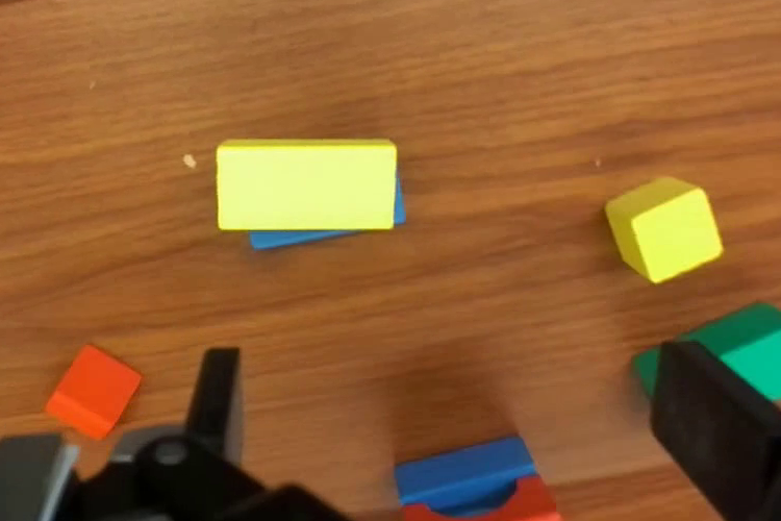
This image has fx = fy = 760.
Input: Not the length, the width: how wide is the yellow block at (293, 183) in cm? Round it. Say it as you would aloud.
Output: Three centimetres.
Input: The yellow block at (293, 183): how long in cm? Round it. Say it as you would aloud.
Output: Six centimetres.
